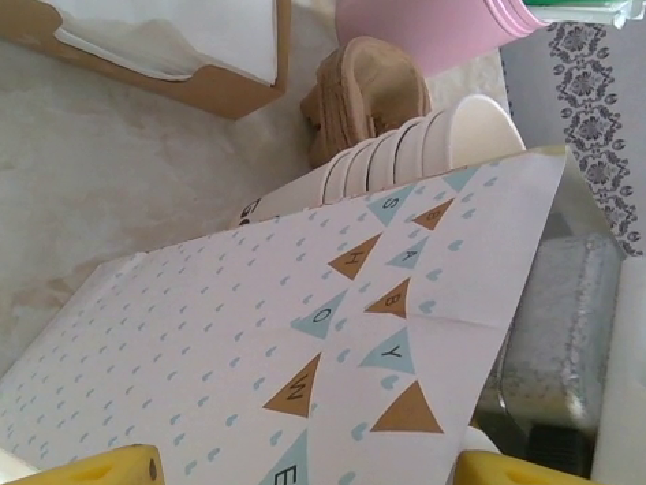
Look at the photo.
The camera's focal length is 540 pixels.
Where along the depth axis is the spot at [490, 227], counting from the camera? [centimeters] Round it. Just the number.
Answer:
13
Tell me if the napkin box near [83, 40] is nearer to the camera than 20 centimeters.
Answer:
Nope
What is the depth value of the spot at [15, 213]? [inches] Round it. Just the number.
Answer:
11
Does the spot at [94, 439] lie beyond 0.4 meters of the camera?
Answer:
Nope
